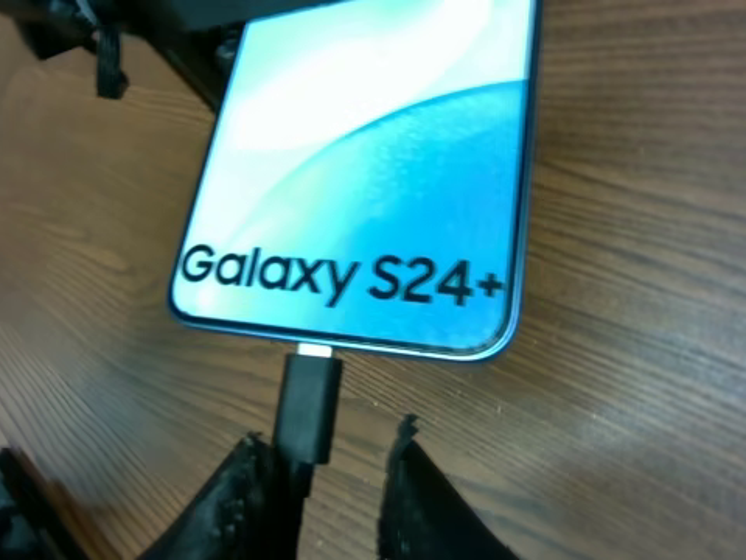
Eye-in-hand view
How much up-down offset separates the phone located at (353, 248) from the TCP's approach line in the tool frame (millimeters)? Use a full sentence. Answer: In the end effector frame, the vertical misalignment between the approach axis and the phone located at (353, 248) is 35 mm up.
Lateral shift needed to align the end effector with the phone located at (353, 248) (millimeters)? Use a full sentence. Answer: Measured left/right from the fingertips, the phone located at (353, 248) sits 3 mm right.
How far in front of the end effector tip, along its axis, is the phone located at (353, 248) (millimeters)? Use a full sentence. Answer: The gripper's remaining advance to be level with the phone located at (353, 248) is 22 mm.
